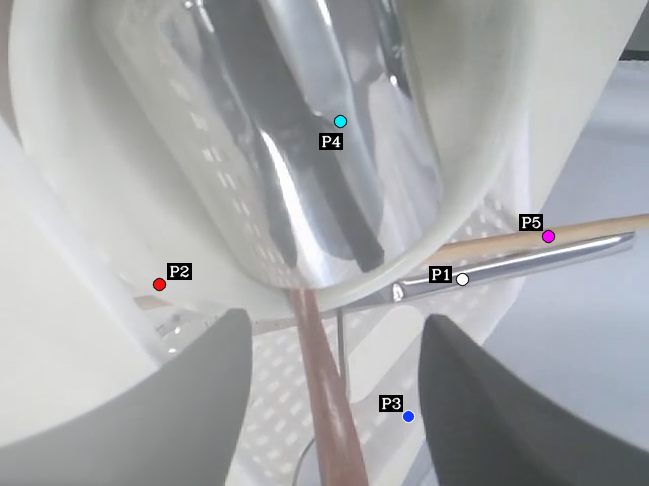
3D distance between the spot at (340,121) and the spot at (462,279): 13.6 cm.
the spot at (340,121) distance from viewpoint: 11.4 cm.
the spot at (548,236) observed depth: 22.3 cm.
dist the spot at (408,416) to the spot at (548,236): 9.9 cm.
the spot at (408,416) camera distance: 20.3 cm.
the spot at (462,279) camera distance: 22.6 cm.
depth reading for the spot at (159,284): 13.5 cm.
